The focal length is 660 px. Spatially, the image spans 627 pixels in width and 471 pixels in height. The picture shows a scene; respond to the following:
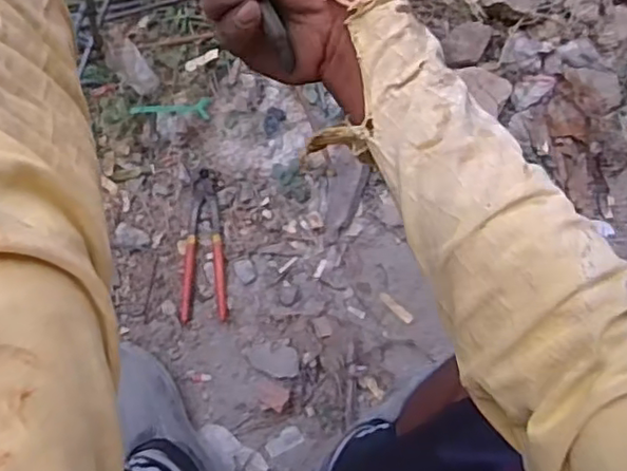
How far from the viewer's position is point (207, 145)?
961 millimetres

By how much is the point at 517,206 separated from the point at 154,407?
606 mm

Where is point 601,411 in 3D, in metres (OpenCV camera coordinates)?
(0.132, 0.081, 0.302)

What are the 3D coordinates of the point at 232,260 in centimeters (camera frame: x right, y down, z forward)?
(-11.5, 3.5, 93.6)

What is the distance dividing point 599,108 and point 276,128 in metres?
0.499

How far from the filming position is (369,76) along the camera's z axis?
1.233 ft

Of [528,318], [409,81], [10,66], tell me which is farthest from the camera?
[409,81]

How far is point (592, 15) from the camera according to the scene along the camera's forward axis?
3.470ft

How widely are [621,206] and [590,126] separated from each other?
0.137 m

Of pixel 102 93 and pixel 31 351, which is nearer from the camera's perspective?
pixel 31 351

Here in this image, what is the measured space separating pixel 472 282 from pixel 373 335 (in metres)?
0.609

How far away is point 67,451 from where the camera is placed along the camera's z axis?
0.506 feet

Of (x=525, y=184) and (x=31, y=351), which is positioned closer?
(x=31, y=351)

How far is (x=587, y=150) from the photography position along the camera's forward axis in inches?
40.48

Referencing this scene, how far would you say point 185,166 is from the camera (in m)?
0.947

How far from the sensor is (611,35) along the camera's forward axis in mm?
1056

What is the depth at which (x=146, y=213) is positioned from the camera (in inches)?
36.74

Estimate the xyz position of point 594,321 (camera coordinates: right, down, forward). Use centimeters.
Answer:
(13.5, 4.1, 31.5)

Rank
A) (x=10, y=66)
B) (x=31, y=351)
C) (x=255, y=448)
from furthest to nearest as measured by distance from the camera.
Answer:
(x=255, y=448)
(x=10, y=66)
(x=31, y=351)

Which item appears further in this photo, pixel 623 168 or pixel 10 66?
pixel 623 168

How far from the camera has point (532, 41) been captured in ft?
3.377

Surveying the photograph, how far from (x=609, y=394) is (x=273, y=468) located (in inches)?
25.90

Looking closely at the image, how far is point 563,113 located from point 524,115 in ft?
0.191
